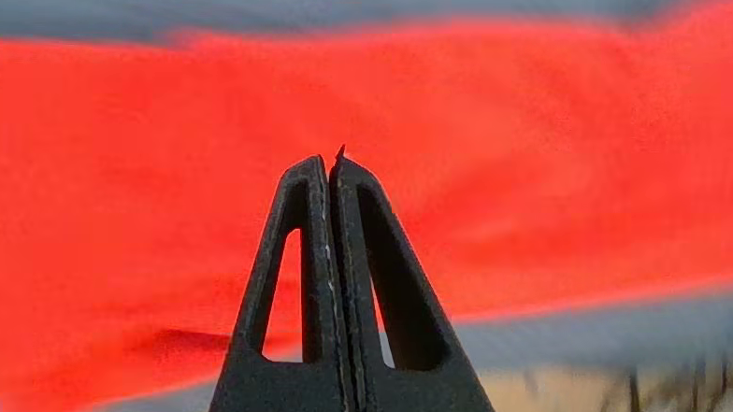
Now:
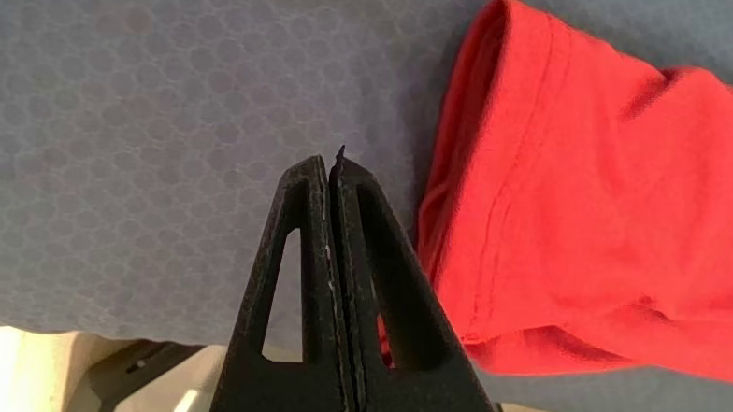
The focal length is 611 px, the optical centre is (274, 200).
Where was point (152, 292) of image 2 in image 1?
out of view
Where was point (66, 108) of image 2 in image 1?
out of view
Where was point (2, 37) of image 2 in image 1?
out of view
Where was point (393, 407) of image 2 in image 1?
on the gripper
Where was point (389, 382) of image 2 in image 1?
on the gripper
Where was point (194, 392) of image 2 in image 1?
out of view
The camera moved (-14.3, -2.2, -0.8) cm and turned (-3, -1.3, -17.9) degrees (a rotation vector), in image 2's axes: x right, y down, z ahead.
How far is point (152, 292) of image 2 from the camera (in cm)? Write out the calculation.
Match in image 1: out of view, so can't triangulate
Depth by eye ~ 21.2 cm
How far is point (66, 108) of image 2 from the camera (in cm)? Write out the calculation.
Match in image 1: out of view, so can't triangulate
Depth by eye ~ 17.3 cm
